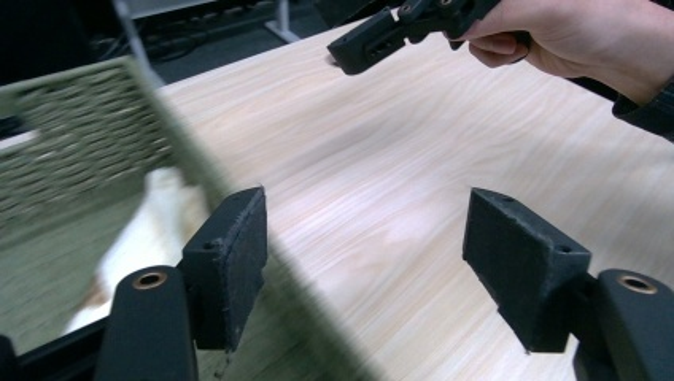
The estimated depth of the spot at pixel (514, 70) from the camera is 54.3 centimetres.
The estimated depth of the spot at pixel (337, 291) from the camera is 28.8 centimetres.
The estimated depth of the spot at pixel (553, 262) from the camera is 6.8 centimetres.
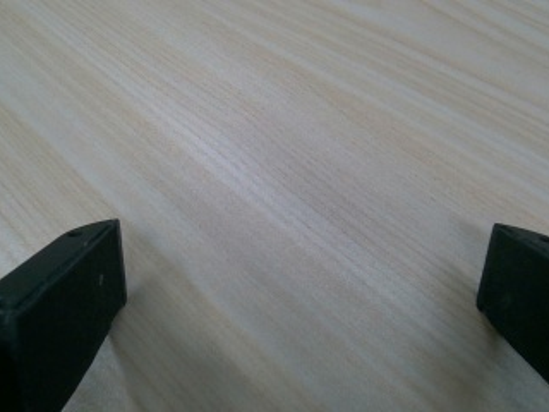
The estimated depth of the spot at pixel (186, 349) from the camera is 9.1 centimetres.
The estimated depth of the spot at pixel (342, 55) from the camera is 13.9 centimetres.
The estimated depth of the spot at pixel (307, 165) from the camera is 11.7 centimetres.
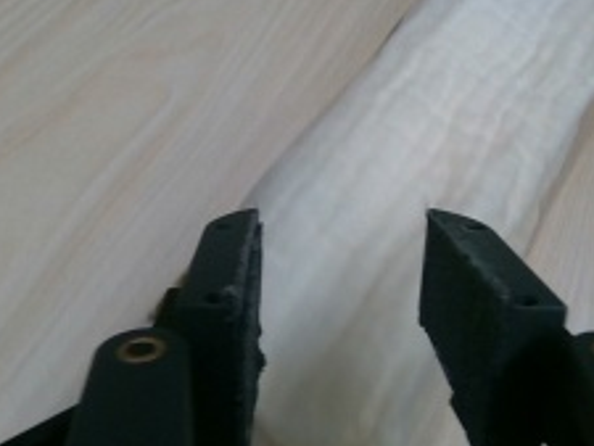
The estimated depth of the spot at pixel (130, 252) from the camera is 17.3 centimetres.
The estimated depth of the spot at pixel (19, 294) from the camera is 16.6 centimetres.
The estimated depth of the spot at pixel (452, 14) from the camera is 19.8 centimetres.
